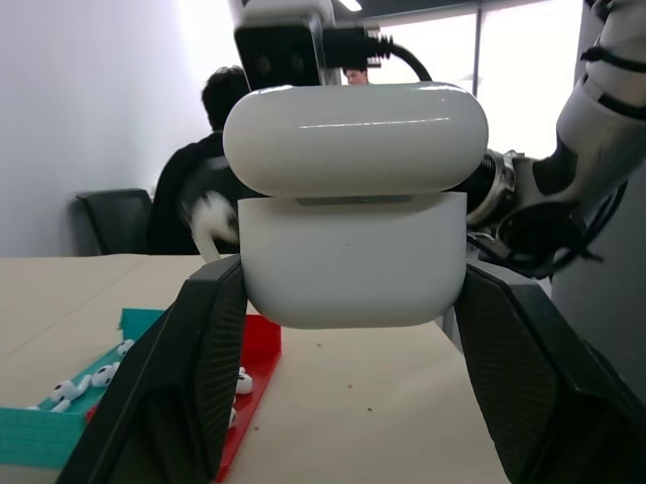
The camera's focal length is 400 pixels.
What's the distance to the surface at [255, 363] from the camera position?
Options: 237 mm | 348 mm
348 mm
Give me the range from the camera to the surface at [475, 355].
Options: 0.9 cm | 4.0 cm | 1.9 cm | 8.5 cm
8.5 cm
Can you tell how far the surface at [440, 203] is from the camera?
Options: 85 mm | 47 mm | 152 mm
85 mm
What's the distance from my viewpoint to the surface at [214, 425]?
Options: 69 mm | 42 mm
69 mm
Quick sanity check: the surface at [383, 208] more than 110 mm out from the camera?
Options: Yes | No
No
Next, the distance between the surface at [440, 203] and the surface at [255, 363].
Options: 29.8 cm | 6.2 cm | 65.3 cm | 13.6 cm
29.8 cm
